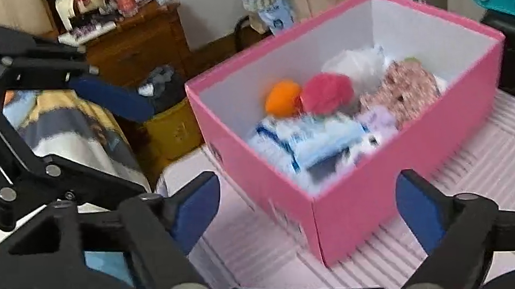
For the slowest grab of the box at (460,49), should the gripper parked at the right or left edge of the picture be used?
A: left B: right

A

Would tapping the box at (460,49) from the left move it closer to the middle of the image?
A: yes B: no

B

